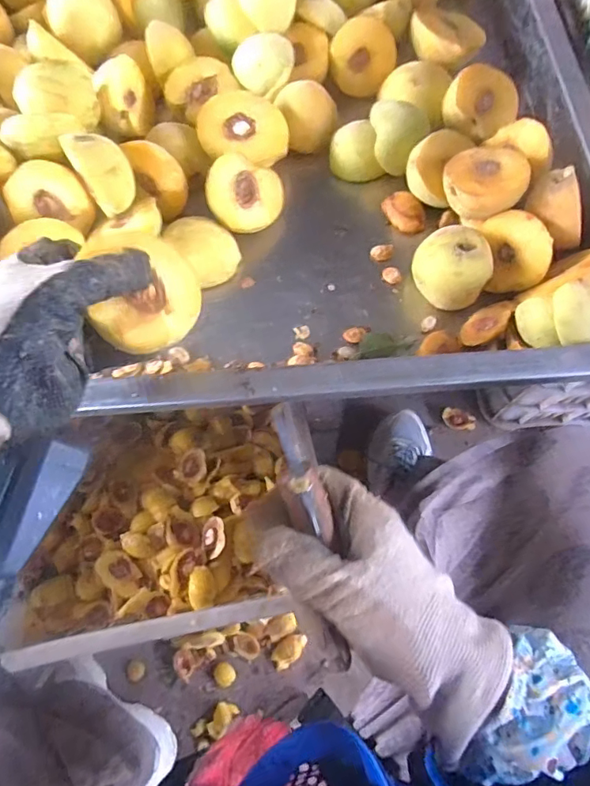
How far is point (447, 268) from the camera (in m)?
0.391
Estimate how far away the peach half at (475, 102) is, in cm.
47.2
